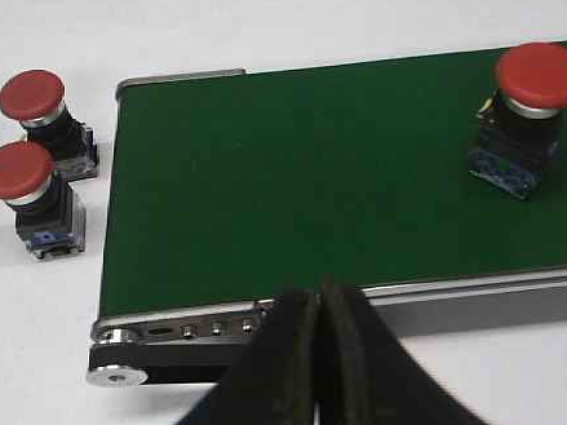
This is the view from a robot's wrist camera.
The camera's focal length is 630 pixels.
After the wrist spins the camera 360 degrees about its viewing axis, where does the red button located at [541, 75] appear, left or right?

Right.

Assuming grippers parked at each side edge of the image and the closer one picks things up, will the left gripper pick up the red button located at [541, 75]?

No.

